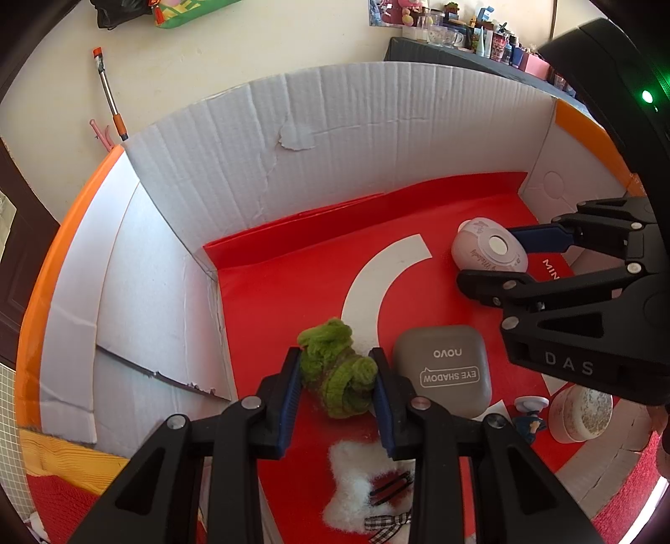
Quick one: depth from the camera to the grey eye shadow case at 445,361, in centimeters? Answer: Estimated at 10.8 cm.
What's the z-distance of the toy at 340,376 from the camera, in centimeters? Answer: Somewhere near 9.8 cm.
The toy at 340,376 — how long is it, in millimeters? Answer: Estimated 44 mm.
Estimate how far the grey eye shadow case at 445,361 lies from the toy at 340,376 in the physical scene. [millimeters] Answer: It's about 50 mm.
